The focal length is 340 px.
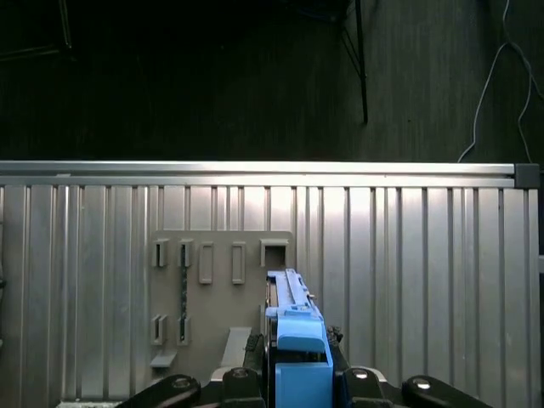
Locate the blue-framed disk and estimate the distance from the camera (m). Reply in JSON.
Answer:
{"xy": [293, 306], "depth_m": 0.157}

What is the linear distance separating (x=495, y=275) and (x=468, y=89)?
1.13 m

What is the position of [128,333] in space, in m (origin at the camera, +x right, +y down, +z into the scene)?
(-0.213, 0.187, 0.495)

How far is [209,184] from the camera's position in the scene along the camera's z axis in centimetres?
50.3

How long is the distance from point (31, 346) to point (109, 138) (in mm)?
1016

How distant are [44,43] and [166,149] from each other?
570 mm

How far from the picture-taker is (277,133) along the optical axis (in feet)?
4.40

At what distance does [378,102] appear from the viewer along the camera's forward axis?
1349mm

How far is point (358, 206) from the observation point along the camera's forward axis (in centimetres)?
50.8

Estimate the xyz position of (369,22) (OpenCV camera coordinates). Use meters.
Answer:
(0.396, -0.756, 1.360)

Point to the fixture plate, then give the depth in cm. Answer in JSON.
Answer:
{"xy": [220, 281], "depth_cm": 49.0}

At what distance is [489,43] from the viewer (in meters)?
1.37

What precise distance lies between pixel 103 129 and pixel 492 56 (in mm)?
1614

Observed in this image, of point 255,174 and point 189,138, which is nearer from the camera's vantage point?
point 255,174

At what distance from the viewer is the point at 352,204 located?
19.97 inches

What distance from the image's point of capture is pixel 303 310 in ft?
0.49

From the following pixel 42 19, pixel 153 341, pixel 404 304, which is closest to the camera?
pixel 153 341

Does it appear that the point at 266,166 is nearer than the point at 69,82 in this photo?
Yes

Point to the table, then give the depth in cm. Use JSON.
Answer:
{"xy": [425, 254], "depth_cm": 50.7}

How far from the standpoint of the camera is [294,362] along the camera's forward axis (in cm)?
12.3
